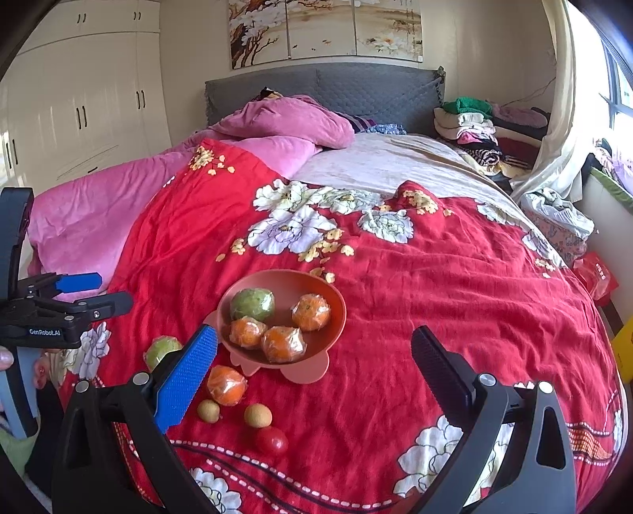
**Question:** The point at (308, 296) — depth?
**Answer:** about 0.267 m

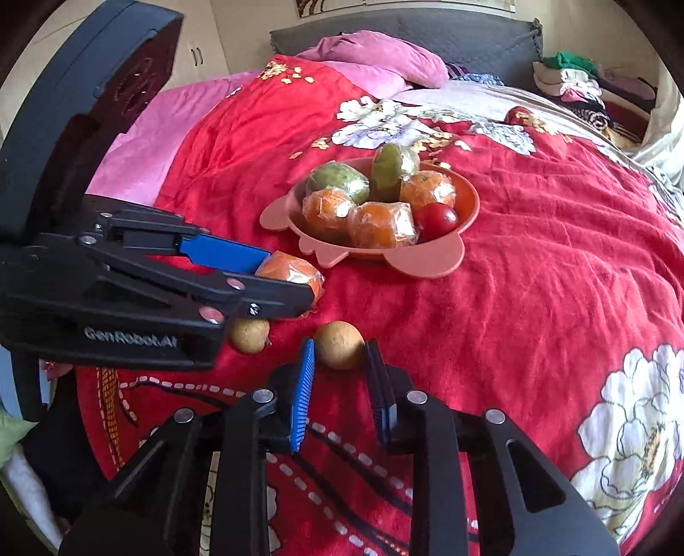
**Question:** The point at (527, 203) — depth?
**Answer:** about 0.167 m

